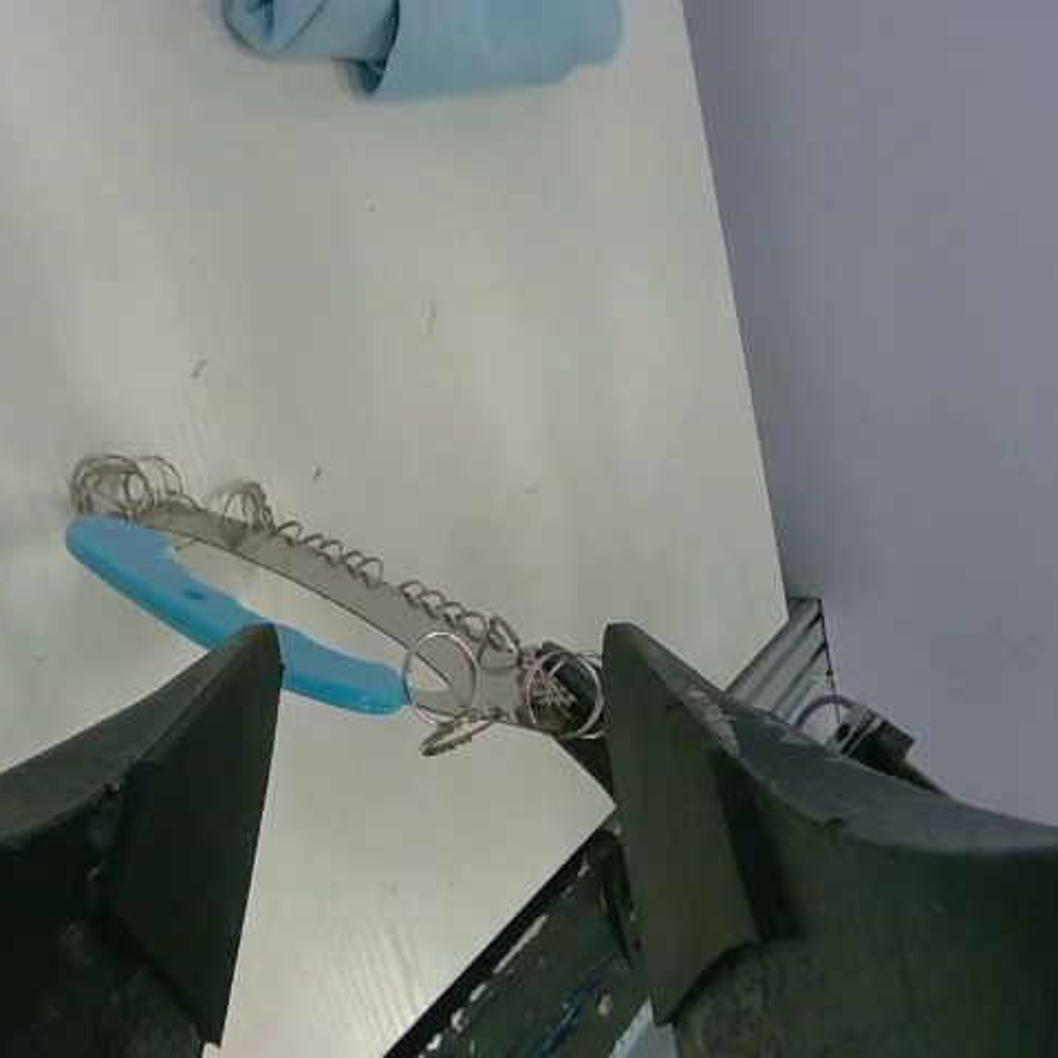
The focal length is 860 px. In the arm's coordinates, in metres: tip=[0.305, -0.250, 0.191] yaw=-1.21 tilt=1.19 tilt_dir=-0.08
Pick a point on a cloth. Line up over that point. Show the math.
Cloth: at (408, 49)
Going straight down, the gripper lands at: (25, 635)
Gap right in the picture ≈ 0.127 m
Gap up in the picture ≈ 0.247 m
Picture right, in the arm's axes = (cos(yaw), sin(yaw)) = (cos(-1.21), sin(-1.21)) = (0.353, -0.936)
Picture up, in the arm's axes = (-sin(yaw), cos(yaw)) = (0.936, 0.353)
Move = gap right · picture right + gap up · picture up = 0.127 · (0.353, -0.936) + 0.247 · (0.936, 0.353) = (0.276, -0.032) m
Target = tip + move = (0.305, -0.250) + (0.276, -0.032) = (0.581, -0.282) m
Length of the move = √(0.276² + (-0.032)²) = 0.278 m
Lined up before moving (within 0.02 m)? 0.278 ≥ 0.02, so no
